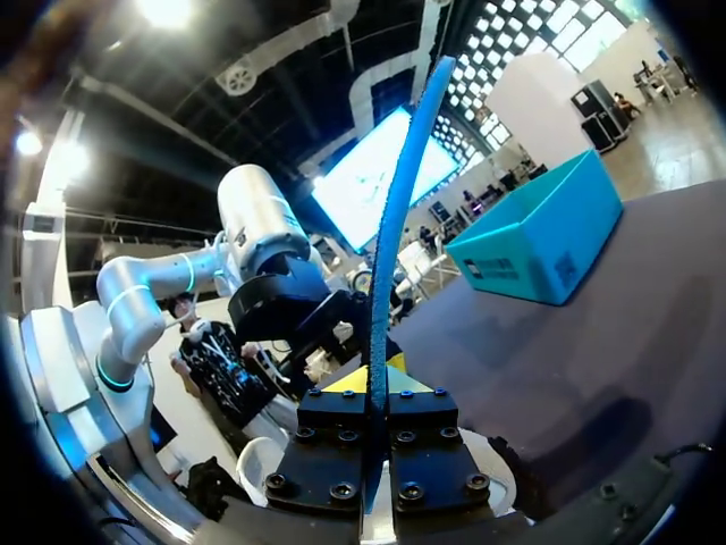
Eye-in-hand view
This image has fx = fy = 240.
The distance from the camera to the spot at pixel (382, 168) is 1.6 m.
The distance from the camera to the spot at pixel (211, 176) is 4.0 m.
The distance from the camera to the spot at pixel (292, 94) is 3.6 m.
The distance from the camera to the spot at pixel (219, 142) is 3.5 m.
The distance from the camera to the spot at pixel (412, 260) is 2.9 m.
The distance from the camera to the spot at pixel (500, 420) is 0.2 m.
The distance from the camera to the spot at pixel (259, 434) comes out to 1.1 m.
